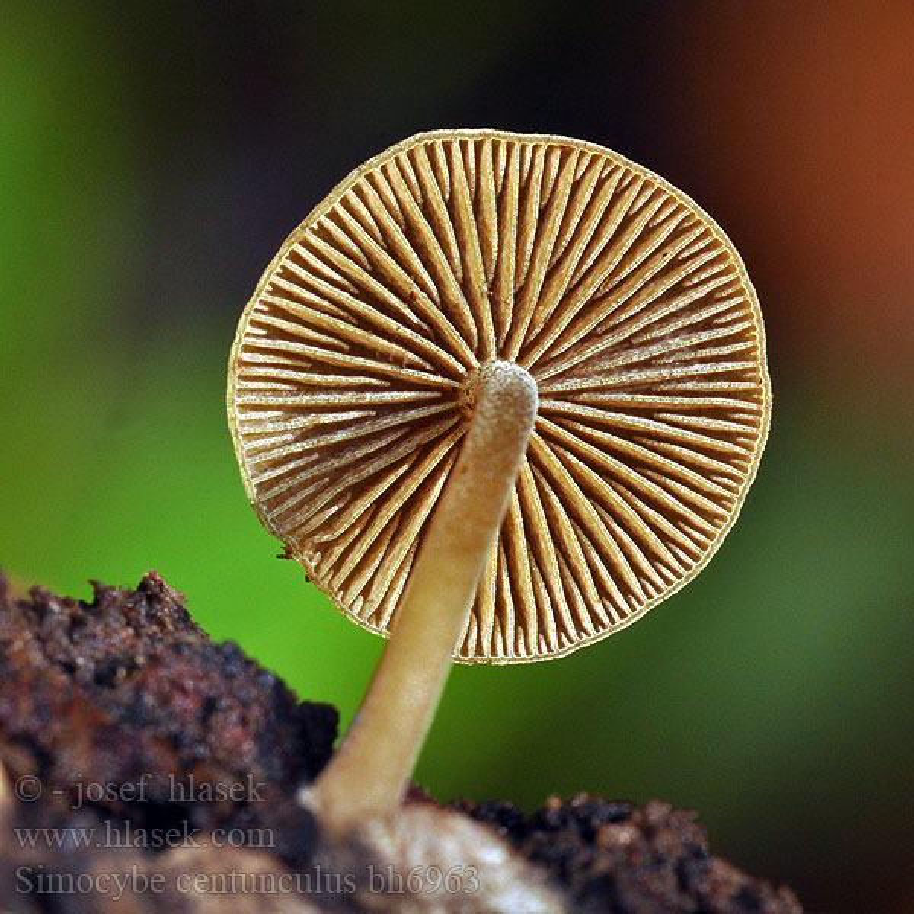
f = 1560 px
<question>The spot at pixel [620, 389] and the central stem attachment at pixel [431, 608]: distance in inches? Leave out the unit.</question>
<answer>0.6</answer>
<question>Checking: how far is the central stem attachment at pixel [431, 608] from my camera right now in inches? Leave out the unit.</question>
<answer>1.8</answer>
<question>Guess how far the spot at pixel [416, 680] is from the lens. (Unit: inches) Leave out the unit.</question>
<answer>1.7</answer>
<question>Is the separation between the spot at pixel [511, 582] and the camera under 1.8 inches? Reply YES or NO.</question>
<answer>NO</answer>
<question>From where this photo was taken, how far away is the spot at pixel [620, 389] in inches? Leave out the unit.</question>
<answer>2.2</answer>
<question>In this picture, how far from the camera is the spot at pixel [386, 291] in inches? Leave out the unit.</question>
<answer>2.1</answer>
